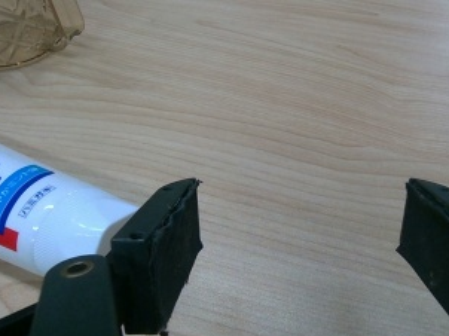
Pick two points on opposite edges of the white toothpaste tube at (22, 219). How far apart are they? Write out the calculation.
Physical size ~ 3.8 cm
Endpoints: (4, 259), (47, 167)
Size in the image = sqrt((47 - 4)**2 + (259 - 167)**2) = 102 px
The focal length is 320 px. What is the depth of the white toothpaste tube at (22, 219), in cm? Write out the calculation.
Distance = focal length * physical size / size in the image = 320 * 3.8 / 102 = 11.9 cm
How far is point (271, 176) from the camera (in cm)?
17.5
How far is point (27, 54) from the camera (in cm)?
22.6
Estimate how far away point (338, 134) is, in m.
0.193
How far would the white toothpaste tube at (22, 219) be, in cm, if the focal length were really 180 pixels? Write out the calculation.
Distance = focal length * physical size / size in the image = 180 * 3.8 / 102 = 6.7 cm
